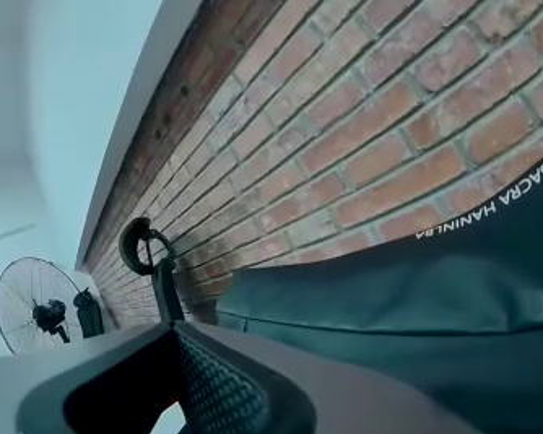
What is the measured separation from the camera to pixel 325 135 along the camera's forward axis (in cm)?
44.5

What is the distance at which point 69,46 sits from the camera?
56.9 centimetres

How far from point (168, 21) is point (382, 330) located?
58.8 centimetres

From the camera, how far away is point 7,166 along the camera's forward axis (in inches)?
66.23

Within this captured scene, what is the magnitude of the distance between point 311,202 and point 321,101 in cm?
19.0

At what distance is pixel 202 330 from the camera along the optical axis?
0.313ft

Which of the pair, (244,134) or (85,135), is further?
(85,135)

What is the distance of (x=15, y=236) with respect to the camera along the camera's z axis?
64.11 inches

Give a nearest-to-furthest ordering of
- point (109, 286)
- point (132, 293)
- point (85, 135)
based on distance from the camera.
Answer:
point (85, 135) → point (132, 293) → point (109, 286)

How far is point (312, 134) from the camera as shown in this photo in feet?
1.498

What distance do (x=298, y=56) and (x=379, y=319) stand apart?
17.36 inches

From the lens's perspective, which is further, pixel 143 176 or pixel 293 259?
pixel 143 176

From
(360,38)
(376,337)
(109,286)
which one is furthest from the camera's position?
(109,286)

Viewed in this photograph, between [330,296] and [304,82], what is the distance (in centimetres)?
39.3

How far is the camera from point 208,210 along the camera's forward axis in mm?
685

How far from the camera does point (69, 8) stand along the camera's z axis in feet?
1.608

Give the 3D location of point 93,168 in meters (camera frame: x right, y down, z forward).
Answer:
(-0.675, -0.192, 0.764)

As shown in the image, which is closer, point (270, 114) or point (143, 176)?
point (270, 114)

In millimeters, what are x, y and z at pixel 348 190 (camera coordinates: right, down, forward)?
(140, -45, 460)

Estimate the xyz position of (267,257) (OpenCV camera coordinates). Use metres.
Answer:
(-0.008, 0.101, 0.621)

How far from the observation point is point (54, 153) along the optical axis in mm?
1084

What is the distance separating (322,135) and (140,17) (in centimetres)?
44.8

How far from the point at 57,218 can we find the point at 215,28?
2.208 meters
